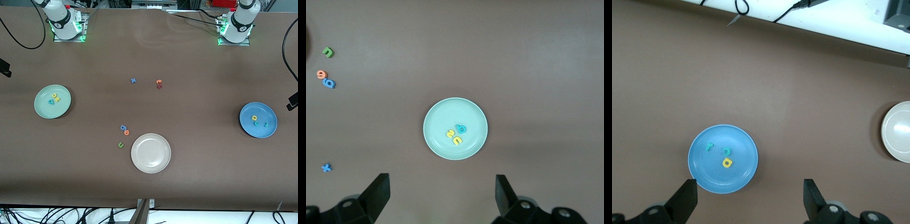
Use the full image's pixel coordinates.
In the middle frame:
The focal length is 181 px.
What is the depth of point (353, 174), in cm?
60.7
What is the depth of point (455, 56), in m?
0.54
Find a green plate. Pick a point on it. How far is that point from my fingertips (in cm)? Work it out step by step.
Where the fingertips would meet: pixel (444, 178), depth ≈ 16.4 cm
Green plate: pixel (441, 125), depth ≈ 57.2 cm
Forward = object depth - fingertip depth = 57.2 - 16.4 = 40.8 cm
Right of the fingertips ≈ -3.6 cm
Down from the fingertips ≈ -1.9 cm
Straight-line distance = sqrt(forward^2 + right^2 + down^2) = sqrt(40.8^2 + (-3.6)^2 + (-1.9)^2) = 41.0 cm
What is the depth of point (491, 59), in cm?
54.4
